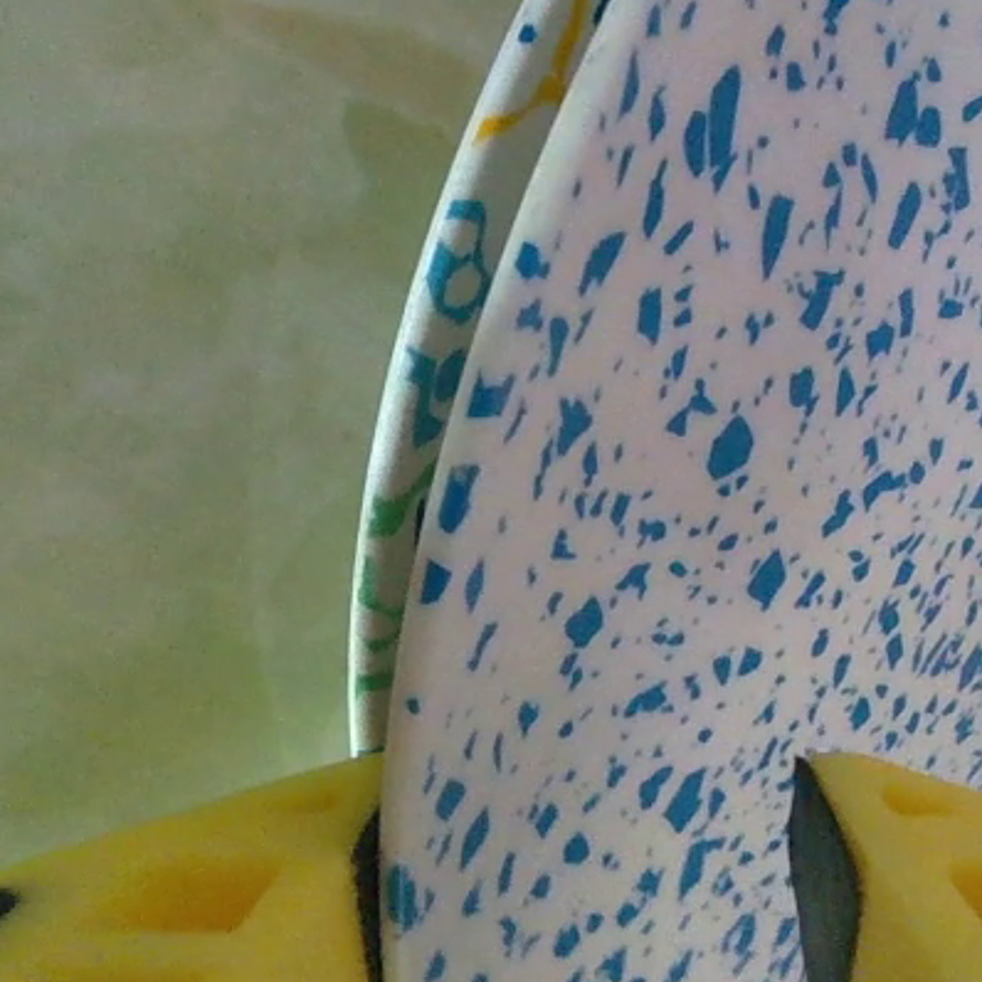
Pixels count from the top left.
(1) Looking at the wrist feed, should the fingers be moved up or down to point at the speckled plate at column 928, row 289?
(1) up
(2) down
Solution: 1
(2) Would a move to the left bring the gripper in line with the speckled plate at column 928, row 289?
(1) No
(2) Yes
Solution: 1
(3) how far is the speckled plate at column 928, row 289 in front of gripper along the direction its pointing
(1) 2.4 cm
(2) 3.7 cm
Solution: 2
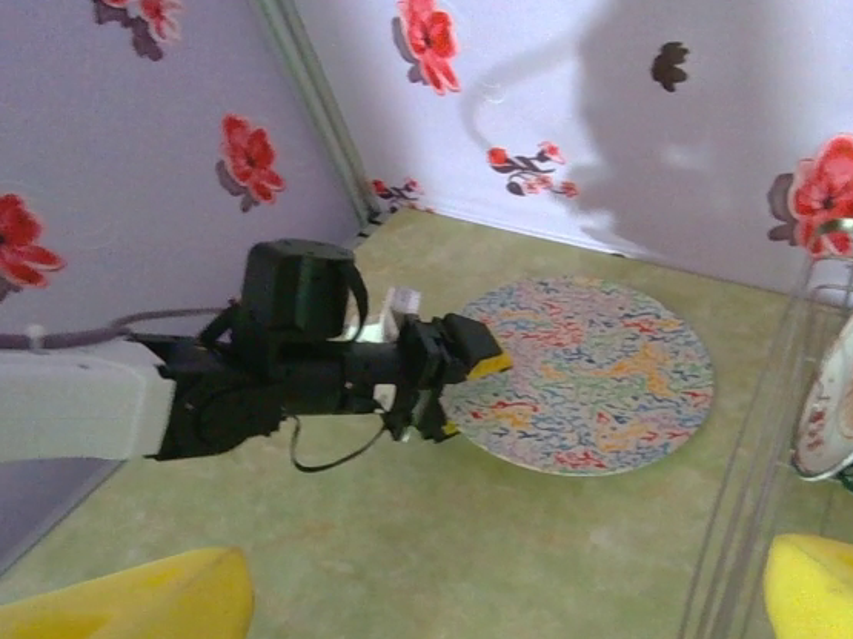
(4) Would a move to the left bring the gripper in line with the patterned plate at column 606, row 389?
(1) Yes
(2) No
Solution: 2
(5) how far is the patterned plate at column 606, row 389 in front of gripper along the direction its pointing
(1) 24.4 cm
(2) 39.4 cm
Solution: 2
